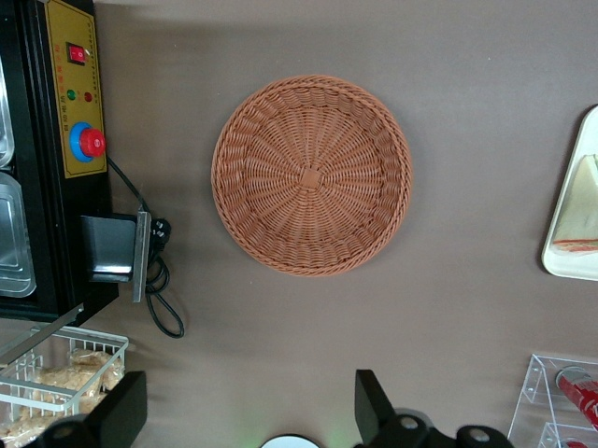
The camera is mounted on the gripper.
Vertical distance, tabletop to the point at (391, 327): 0.0 cm
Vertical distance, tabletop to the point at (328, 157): 1.5 cm
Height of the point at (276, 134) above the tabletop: 1.6 cm
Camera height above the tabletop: 58.0 cm
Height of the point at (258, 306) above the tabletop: 0.0 cm
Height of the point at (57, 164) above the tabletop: 12.1 cm
